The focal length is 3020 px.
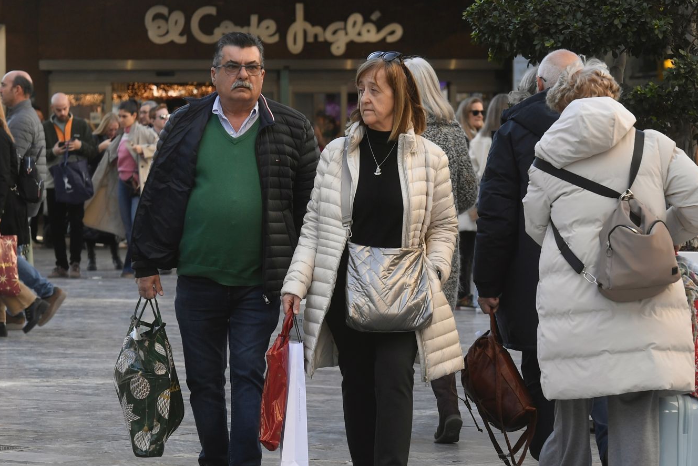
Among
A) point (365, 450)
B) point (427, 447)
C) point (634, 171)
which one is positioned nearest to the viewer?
point (634, 171)

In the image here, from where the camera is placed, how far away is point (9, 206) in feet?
78.4

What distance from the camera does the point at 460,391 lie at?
779 inches

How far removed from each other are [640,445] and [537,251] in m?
2.24

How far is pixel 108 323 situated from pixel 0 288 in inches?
121

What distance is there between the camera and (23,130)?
24.9 metres

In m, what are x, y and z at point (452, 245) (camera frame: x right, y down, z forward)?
(0.42, 0.05, 12.31)

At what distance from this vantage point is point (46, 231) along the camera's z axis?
151ft

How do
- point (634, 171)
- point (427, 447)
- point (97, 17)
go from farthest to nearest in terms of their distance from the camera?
point (97, 17)
point (427, 447)
point (634, 171)

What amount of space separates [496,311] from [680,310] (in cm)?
254

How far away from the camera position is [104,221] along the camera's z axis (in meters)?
35.8

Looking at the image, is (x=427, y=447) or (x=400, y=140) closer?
(x=400, y=140)

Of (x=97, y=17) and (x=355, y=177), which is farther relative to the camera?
(x=97, y=17)

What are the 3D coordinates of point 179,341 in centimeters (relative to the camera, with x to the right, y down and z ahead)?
(-138, 88, 2452)

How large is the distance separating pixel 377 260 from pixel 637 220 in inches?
63.2

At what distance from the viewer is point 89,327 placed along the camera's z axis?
26065mm

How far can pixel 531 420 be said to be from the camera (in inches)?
496

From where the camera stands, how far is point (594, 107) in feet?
35.1

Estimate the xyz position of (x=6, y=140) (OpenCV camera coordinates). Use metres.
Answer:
(-2.70, -0.73, 23.75)

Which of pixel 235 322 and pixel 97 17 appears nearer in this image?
pixel 235 322

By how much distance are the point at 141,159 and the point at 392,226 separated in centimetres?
2303

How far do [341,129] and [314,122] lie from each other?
550 mm

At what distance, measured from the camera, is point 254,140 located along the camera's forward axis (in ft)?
41.8
